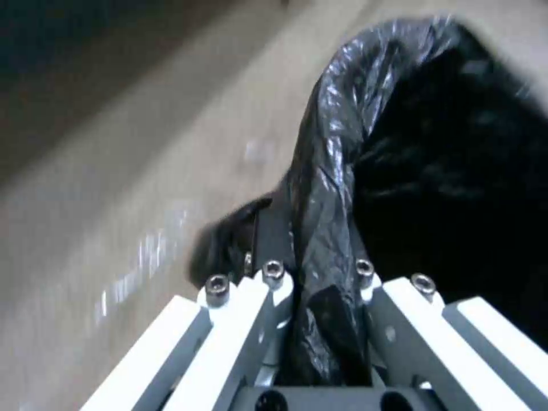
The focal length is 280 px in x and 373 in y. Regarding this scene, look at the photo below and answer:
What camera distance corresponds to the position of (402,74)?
0.457 feet

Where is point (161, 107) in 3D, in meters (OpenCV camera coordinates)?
(-0.237, -0.152, 0.595)

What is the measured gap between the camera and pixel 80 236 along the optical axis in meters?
0.445

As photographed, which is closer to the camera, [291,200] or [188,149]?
[291,200]

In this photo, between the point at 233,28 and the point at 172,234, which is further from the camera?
the point at 233,28

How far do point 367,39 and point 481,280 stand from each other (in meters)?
0.163

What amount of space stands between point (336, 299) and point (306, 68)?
0.722 metres

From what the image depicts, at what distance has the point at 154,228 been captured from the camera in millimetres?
471

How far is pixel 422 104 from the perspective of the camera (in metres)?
0.165

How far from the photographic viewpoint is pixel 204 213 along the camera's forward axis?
497 mm

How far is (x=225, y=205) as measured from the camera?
51.1 centimetres

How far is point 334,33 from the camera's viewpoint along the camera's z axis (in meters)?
0.856

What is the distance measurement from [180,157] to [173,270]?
0.600ft

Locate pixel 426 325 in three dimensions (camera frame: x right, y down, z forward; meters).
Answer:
(0.041, 0.024, 0.073)

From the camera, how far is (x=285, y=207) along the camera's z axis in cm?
12.3

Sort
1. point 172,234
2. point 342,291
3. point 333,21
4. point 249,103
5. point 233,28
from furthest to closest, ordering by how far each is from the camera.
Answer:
point 333,21 > point 233,28 > point 249,103 > point 172,234 > point 342,291

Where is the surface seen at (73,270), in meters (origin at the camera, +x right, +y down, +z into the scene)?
(-0.303, 0.078, 0.419)

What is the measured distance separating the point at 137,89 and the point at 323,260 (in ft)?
2.061

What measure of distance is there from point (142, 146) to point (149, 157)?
0.085 feet

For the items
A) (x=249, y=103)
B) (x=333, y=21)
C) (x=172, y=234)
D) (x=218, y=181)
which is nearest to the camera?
(x=172, y=234)

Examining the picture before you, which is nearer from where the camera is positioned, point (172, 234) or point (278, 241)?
point (278, 241)

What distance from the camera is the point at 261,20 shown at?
32.20 inches

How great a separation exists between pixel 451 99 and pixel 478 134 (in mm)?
28
